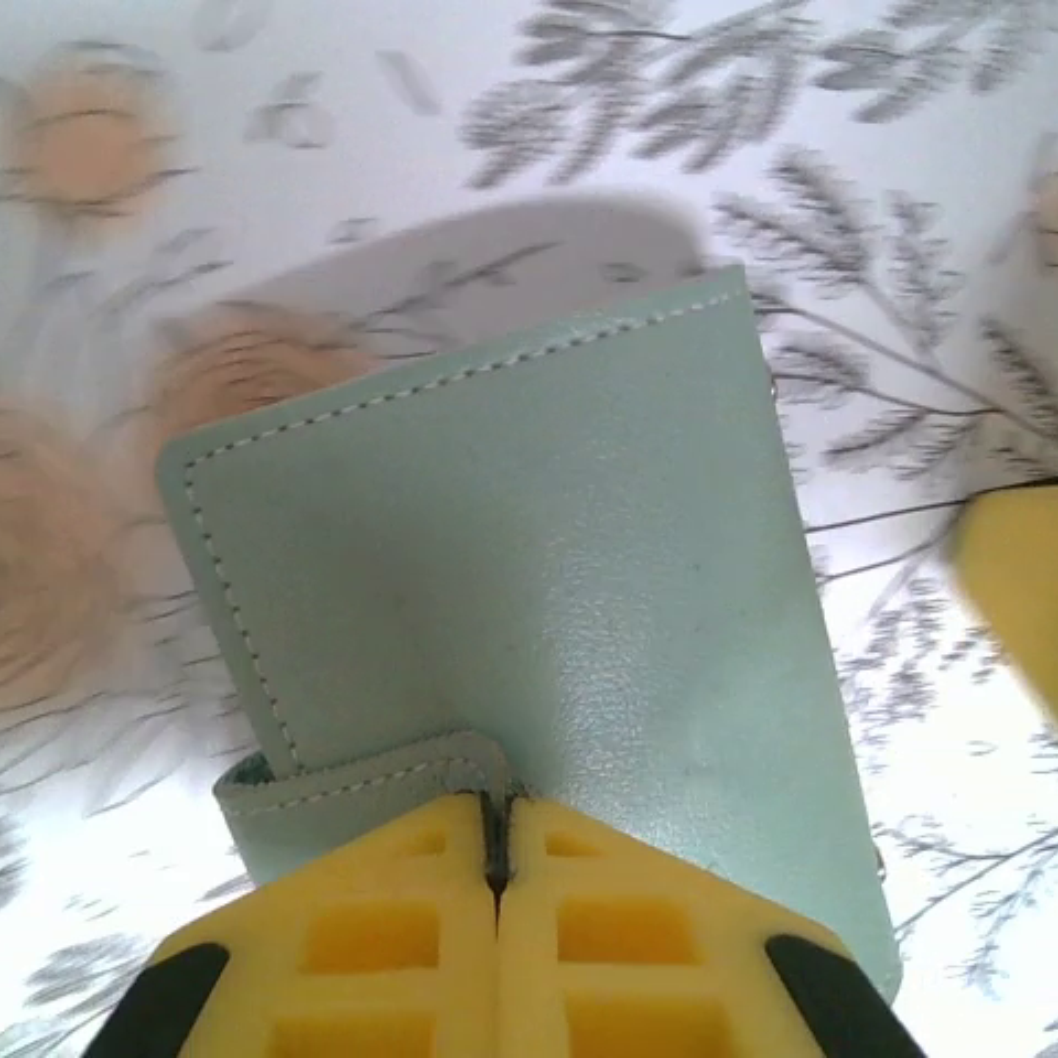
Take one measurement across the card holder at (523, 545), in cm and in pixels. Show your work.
Actual size ≈ 7.1 cm
Edges: (260, 751), (822, 628)
Size in the image = √((822 − 260)² + (751 − 628)²) = 575 px
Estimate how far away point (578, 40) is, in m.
0.108
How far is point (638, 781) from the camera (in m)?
0.103
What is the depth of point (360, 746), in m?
0.099
